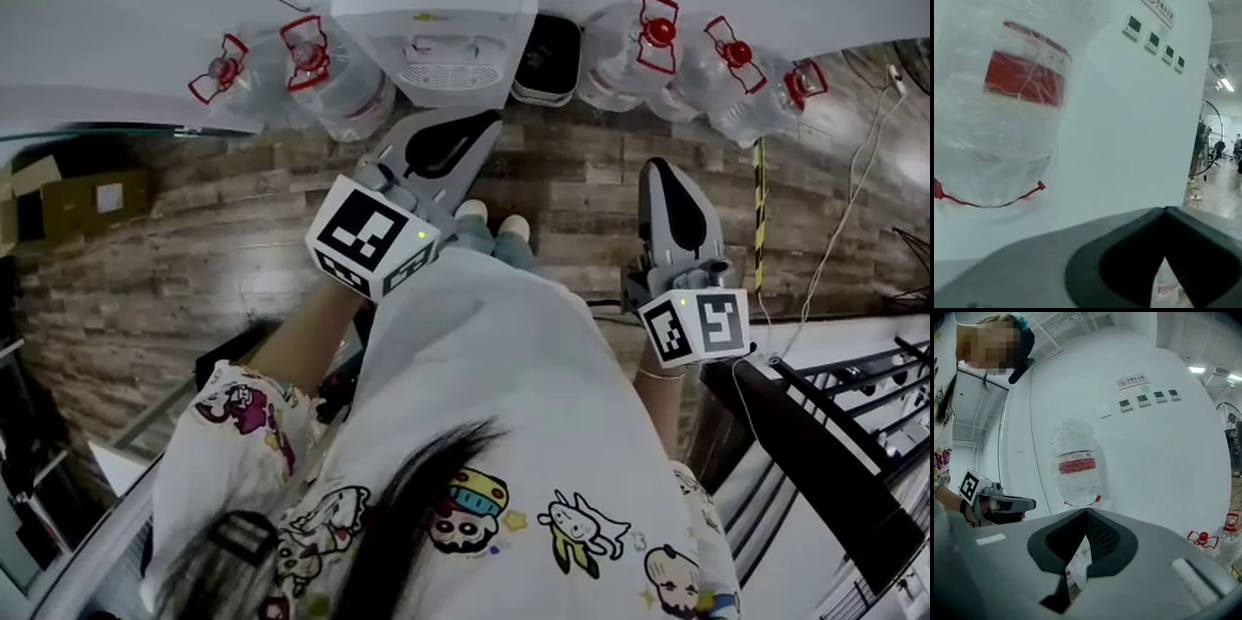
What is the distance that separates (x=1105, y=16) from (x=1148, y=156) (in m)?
0.661

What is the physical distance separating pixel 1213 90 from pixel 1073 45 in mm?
5574

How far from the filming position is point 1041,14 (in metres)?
0.225

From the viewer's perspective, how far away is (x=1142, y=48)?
63.9 centimetres

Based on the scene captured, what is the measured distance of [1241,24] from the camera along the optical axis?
1.866 metres

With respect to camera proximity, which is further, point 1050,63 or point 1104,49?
point 1104,49

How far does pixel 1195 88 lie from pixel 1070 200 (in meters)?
1.010

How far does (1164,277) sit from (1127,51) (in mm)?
1068

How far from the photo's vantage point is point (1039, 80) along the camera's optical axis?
276 millimetres

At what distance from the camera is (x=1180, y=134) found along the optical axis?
37.32 inches

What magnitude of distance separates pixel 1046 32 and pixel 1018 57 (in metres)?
0.059

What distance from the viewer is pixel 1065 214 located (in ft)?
2.126

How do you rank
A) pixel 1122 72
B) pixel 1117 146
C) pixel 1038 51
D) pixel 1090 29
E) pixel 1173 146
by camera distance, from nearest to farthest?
1. pixel 1038 51
2. pixel 1090 29
3. pixel 1122 72
4. pixel 1117 146
5. pixel 1173 146

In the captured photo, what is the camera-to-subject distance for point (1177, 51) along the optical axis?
29.79 inches

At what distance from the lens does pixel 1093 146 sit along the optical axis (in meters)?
0.646

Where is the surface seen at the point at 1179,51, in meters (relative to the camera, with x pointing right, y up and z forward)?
(0.471, 0.578, 0.765)

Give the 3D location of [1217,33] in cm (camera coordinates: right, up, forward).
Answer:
(259.1, 267.0, 244.7)

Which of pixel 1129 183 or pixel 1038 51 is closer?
pixel 1038 51

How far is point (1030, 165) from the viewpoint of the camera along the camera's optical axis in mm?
343

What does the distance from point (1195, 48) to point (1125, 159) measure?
88.9 cm

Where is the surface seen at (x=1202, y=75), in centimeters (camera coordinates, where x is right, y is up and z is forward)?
(78.0, 56.2, 95.9)

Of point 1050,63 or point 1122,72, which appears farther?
point 1122,72

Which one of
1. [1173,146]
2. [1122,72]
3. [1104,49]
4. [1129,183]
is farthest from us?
[1173,146]
